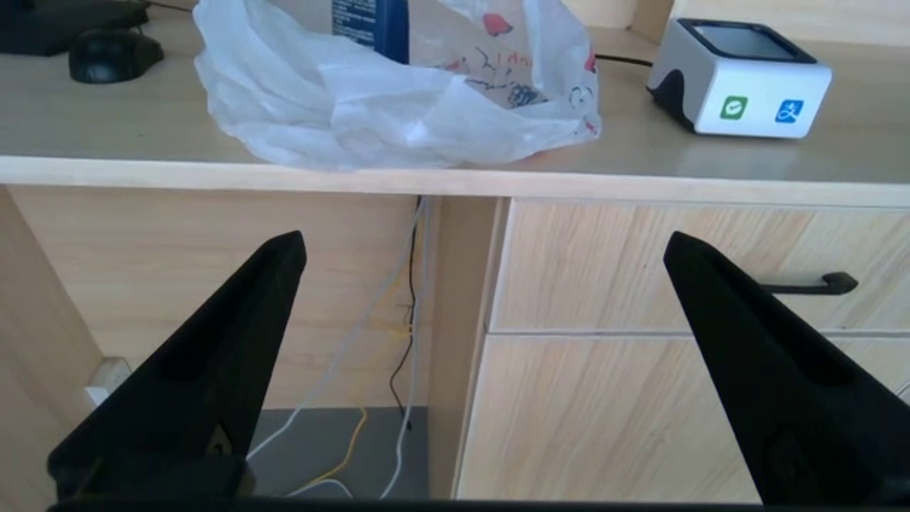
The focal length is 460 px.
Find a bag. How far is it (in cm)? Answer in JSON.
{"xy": [398, 86], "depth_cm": 20.3}
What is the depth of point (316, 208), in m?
0.823
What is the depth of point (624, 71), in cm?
48.7
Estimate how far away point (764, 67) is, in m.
0.341
